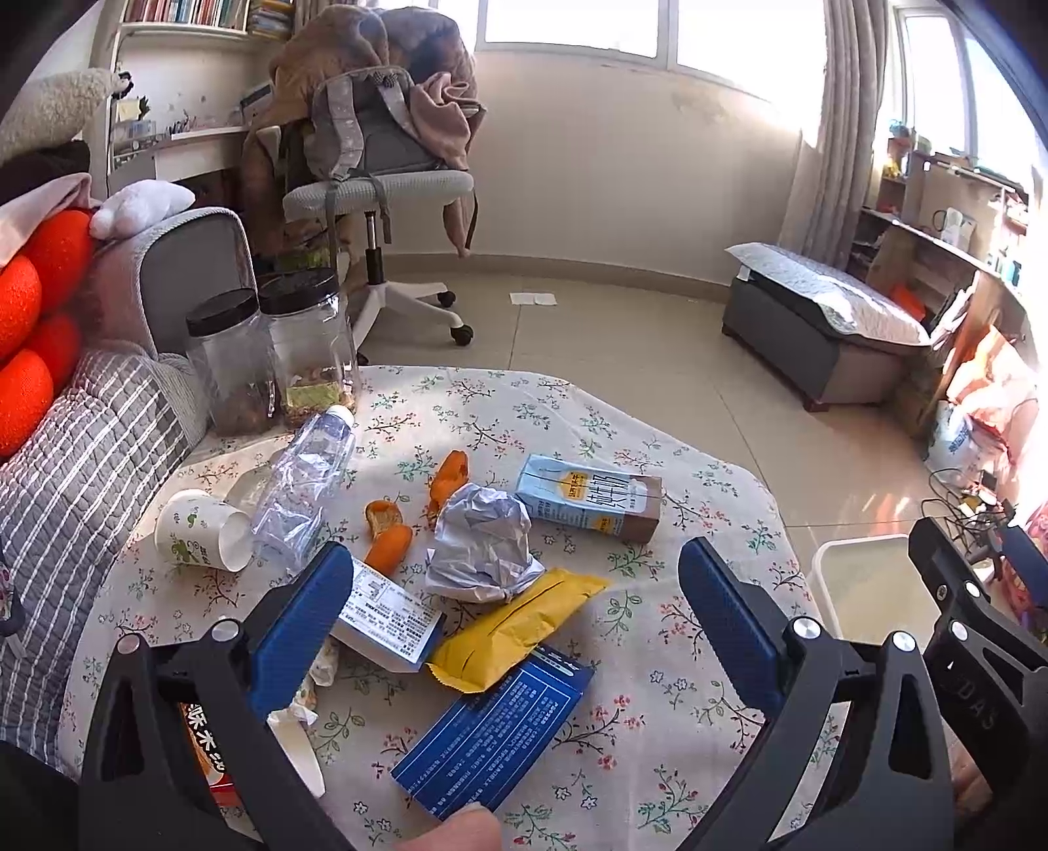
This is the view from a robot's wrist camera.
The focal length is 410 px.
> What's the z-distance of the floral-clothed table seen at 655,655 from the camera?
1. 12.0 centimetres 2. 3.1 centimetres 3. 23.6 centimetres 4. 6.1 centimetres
3.
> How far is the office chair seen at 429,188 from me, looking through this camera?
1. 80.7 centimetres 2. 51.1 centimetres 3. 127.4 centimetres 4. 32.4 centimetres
1.
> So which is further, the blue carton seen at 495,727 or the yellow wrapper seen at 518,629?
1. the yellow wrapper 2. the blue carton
1.
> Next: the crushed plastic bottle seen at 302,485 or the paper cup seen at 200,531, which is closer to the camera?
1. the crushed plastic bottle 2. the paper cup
2.
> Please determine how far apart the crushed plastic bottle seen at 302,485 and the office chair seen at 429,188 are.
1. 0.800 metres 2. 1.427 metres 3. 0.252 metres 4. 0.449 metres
1.
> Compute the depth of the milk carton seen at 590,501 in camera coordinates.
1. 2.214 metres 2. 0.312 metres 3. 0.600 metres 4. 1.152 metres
2.
